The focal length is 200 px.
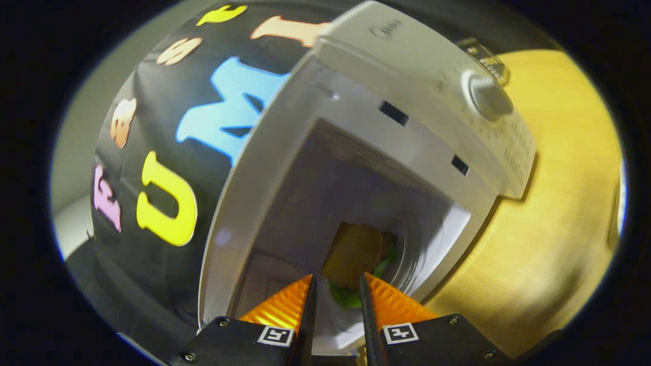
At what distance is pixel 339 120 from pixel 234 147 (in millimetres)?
497

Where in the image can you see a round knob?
(488, 96)

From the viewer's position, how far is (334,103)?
0.096 metres

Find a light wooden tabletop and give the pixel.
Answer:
(550, 215)

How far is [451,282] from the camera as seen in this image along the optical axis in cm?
17.3

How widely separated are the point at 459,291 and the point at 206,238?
66.8cm

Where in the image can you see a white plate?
(339, 328)

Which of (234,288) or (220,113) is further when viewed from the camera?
(220,113)

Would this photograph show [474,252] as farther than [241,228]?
Yes

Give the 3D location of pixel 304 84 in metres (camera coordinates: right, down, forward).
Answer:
(-0.011, -0.058, 0.089)

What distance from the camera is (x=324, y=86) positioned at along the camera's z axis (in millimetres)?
92

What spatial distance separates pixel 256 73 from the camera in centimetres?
48.5

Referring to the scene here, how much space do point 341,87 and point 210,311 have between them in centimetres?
20.8

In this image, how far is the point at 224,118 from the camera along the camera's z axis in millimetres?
498

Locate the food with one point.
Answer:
(355, 253)

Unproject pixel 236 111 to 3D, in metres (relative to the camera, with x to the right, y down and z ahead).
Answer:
(-0.259, -0.241, 0.498)

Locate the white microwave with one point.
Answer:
(406, 66)

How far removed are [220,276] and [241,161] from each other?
0.087 metres

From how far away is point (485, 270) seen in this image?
0.144 metres

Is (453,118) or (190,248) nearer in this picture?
(453,118)

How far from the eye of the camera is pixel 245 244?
0.330 ft

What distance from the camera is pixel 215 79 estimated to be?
0.475m
